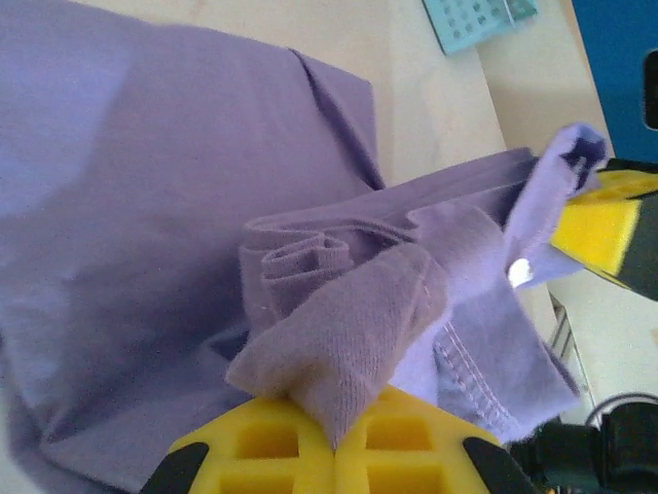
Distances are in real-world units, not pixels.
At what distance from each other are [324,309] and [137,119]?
5.99 inches

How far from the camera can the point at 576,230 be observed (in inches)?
7.29

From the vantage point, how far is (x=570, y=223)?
0.186 metres

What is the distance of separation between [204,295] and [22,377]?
72 millimetres

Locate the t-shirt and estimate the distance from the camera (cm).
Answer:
(350, 341), 7.4 cm

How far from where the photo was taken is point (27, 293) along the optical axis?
5.41 inches

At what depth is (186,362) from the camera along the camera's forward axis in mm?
170

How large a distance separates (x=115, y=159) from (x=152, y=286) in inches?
2.24

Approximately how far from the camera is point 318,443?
0.064 m

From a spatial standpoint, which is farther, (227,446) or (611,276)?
(611,276)

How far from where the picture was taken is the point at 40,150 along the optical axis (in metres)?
0.151

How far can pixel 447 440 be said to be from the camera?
0.208ft

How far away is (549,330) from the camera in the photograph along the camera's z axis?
58.8 cm

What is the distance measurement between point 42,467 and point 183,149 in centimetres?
13.8

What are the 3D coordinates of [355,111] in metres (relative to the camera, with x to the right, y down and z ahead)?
(0.020, -0.104, 0.312)

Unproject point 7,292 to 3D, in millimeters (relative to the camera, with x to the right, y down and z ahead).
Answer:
(-107, 15, 134)

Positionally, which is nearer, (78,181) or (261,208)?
(78,181)

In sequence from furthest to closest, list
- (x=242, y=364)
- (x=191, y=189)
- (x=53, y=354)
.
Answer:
1. (x=191, y=189)
2. (x=53, y=354)
3. (x=242, y=364)
